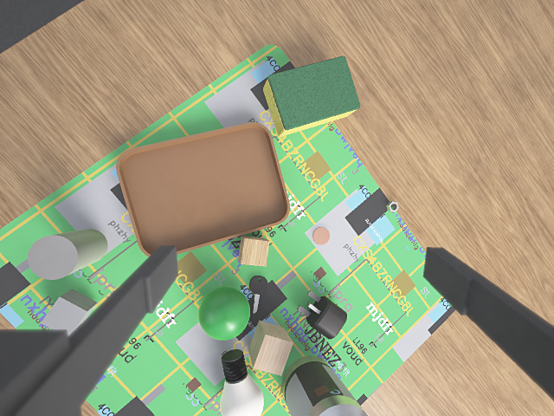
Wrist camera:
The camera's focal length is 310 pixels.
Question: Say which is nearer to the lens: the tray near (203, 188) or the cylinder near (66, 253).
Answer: The cylinder

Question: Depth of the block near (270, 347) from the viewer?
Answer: 342 mm

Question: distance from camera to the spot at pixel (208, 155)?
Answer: 368 mm

